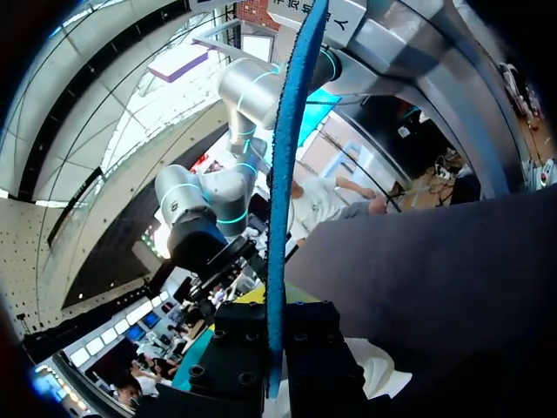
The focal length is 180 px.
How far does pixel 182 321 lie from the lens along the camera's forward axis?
2.311 metres

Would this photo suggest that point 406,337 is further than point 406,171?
No

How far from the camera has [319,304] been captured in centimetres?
8.2

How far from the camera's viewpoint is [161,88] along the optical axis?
148.14 inches

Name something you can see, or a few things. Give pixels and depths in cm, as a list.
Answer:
- insole (283,174): 5.9 cm

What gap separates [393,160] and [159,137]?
6.546 metres

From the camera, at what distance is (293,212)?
57.03 inches

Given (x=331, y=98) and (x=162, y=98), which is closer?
(x=331, y=98)

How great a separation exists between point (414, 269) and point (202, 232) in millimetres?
355

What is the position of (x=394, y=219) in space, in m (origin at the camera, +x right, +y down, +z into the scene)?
(0.313, 0.018, 0.419)

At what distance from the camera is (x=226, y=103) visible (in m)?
0.366

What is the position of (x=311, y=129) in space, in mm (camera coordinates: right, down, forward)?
(300, -737, 1484)

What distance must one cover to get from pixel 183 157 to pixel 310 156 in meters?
4.426

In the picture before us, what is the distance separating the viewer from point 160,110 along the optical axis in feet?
14.514

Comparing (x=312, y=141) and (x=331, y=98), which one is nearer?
(x=331, y=98)

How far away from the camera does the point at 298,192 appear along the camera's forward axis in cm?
144.0

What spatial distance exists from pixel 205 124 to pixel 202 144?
0.745 meters

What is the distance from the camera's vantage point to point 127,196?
15.861 feet
